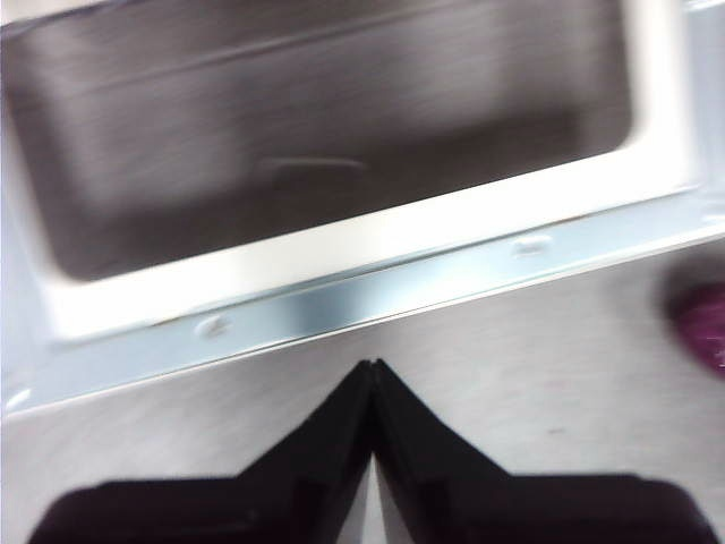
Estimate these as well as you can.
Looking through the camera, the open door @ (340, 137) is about 230 mm away.
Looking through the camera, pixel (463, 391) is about 263 mm away.
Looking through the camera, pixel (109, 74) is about 218 mm away.
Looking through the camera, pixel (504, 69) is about 228 mm away.
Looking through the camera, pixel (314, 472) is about 80 mm away.
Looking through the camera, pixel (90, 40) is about 215 mm away.
